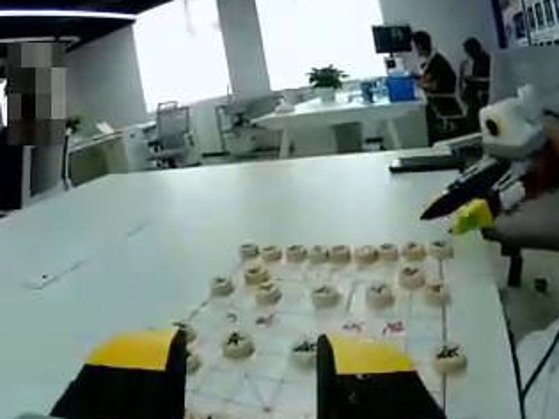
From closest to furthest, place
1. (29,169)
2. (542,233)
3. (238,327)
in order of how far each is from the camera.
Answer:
1. (238,327)
2. (542,233)
3. (29,169)

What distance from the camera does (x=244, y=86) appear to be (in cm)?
496.0

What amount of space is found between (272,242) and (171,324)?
0.682ft

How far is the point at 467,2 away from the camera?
369.9 centimetres

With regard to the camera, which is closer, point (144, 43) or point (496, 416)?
point (496, 416)

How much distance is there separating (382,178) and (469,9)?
4359 millimetres

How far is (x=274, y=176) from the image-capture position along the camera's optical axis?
2.919ft

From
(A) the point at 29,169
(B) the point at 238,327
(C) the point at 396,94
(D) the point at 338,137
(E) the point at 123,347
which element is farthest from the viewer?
(D) the point at 338,137

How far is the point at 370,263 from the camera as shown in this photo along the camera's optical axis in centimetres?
42.7

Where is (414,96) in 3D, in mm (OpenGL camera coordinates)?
(910, 719, -2303)

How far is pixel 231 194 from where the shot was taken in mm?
803

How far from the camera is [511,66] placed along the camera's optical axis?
1202 mm

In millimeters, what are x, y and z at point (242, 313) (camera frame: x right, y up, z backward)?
(-36, -105, -369)

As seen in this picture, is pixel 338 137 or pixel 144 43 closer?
pixel 338 137

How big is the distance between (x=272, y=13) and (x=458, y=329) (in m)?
5.019

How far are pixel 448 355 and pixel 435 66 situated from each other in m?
3.041

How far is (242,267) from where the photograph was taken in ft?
1.550

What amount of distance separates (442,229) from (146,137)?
4.461 meters

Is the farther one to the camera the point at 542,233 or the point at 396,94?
the point at 396,94

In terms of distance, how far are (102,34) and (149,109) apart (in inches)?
66.19

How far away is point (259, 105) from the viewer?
4.669 m

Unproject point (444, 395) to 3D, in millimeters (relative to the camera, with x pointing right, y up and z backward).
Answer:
(117, -132, -223)

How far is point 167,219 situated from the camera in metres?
0.704
